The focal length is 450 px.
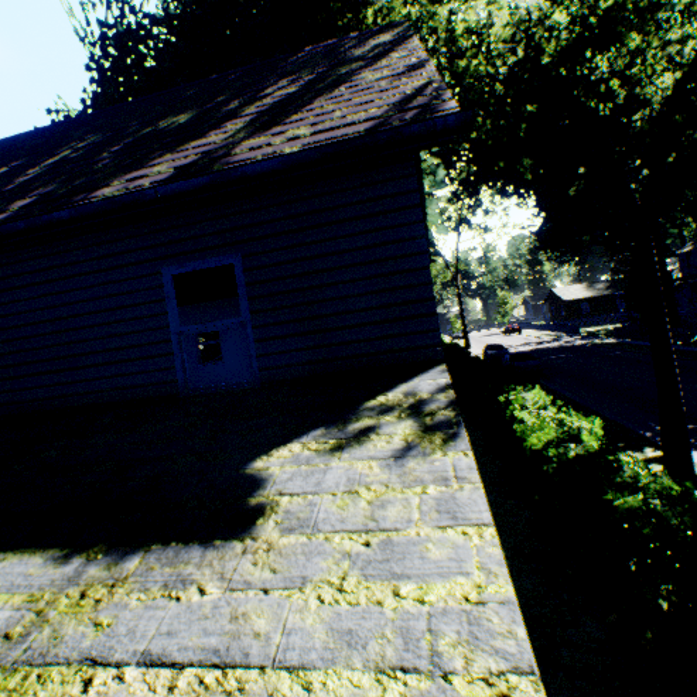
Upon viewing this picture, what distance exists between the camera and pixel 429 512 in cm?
245

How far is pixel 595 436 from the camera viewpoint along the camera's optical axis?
964cm

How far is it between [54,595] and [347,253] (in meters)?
3.87

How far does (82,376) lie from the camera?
18.3ft

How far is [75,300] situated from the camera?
5.51 m

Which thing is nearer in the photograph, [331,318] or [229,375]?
[331,318]

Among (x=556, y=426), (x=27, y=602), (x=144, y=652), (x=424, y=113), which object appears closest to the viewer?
(x=144, y=652)

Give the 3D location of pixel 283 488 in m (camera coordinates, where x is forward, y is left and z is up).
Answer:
(2.92, 0.43, -0.89)

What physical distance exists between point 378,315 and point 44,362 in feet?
14.3

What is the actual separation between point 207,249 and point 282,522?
12.0 ft

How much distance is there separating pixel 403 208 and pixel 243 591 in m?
3.95

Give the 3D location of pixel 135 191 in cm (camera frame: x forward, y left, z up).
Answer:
(503, 249, 183)

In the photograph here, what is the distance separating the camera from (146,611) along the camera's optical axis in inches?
80.8

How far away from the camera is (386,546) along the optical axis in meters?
2.24

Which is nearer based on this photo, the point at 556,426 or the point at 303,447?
the point at 303,447

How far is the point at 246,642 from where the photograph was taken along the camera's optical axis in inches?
71.5

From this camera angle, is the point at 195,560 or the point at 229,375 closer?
the point at 195,560

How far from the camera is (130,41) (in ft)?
47.6

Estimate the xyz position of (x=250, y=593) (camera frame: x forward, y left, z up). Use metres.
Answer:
(2.07, 0.45, -1.11)

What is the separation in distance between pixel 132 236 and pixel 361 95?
11.3 feet

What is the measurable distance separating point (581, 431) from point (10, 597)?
10.3 metres

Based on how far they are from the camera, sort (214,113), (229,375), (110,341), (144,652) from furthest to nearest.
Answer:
1. (229,375)
2. (214,113)
3. (110,341)
4. (144,652)

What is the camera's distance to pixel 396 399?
4.10 m
